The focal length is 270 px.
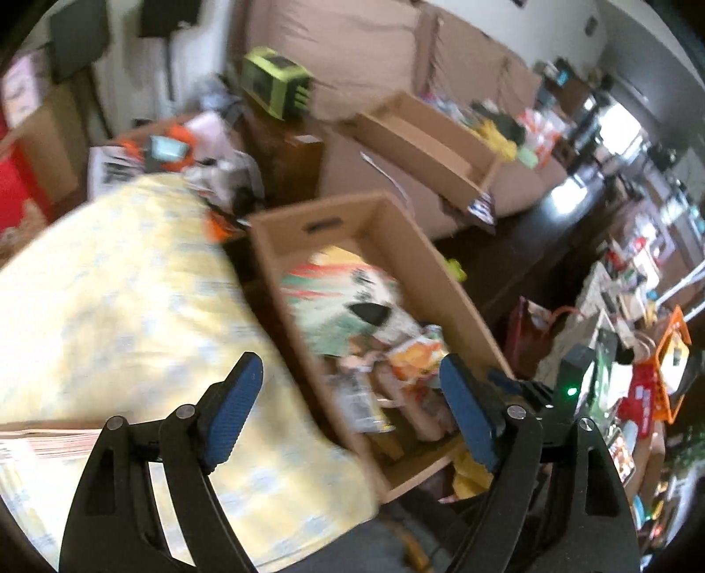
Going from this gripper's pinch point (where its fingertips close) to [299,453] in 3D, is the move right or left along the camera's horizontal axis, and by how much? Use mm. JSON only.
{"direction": "left", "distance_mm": 34}

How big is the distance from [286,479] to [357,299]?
323 millimetres

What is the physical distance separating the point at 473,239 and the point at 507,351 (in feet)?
1.90

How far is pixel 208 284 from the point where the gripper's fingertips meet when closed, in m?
0.14

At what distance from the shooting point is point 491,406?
0.07m

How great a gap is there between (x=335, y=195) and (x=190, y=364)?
464mm

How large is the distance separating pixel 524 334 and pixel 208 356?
3.438 feet

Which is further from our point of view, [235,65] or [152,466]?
[235,65]

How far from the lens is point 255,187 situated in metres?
0.45

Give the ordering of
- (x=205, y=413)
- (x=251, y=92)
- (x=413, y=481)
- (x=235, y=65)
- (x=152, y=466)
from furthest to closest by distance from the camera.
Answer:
(x=235, y=65) → (x=251, y=92) → (x=413, y=481) → (x=152, y=466) → (x=205, y=413)

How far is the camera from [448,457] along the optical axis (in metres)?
0.25

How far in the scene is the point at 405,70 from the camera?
27.59 inches

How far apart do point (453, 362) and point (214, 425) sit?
88 mm

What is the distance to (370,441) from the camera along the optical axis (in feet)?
1.10

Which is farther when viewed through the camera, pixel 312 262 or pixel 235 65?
pixel 235 65

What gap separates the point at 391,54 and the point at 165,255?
890mm

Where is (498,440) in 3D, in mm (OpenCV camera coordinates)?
(44, 47, 62)

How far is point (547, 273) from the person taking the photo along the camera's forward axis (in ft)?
4.34

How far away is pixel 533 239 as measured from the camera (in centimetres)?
143.9

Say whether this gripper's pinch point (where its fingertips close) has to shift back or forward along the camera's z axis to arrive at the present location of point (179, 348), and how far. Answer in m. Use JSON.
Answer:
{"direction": "forward", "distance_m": 0.036}

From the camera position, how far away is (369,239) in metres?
0.52

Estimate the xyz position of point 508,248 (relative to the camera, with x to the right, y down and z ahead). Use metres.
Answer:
(0.860, -0.192, 1.289)

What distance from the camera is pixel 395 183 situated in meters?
0.61

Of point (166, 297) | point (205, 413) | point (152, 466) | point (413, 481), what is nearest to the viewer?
point (205, 413)

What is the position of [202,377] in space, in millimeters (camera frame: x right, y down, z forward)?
(-103, 65, 162)

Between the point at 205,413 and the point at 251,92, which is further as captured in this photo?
the point at 251,92

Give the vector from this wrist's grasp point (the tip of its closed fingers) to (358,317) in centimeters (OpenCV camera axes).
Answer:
(1.4, 1.8, 29.4)
